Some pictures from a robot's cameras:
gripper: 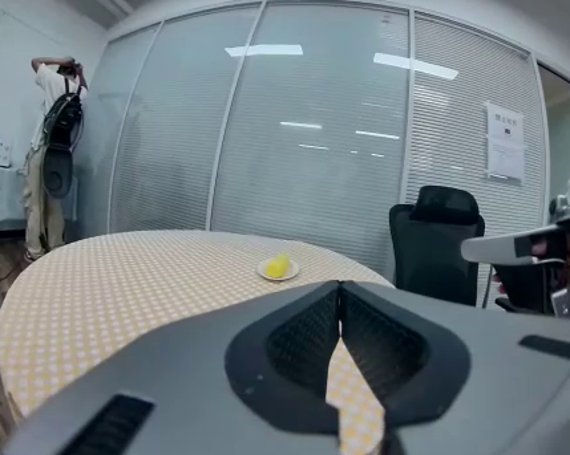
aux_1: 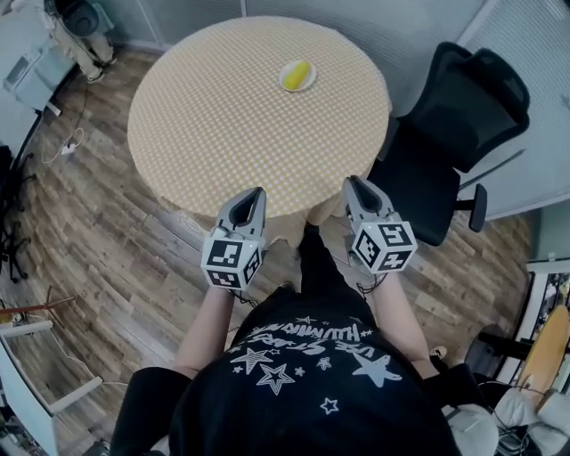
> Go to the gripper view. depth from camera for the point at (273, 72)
1011mm
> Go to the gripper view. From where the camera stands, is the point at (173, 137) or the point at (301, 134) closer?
the point at (301, 134)
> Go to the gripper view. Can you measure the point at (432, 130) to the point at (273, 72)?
1025mm
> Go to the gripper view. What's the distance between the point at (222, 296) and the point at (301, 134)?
897mm
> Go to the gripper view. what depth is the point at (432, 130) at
818mm
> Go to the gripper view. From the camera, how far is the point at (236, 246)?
845mm
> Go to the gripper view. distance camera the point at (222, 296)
461mm
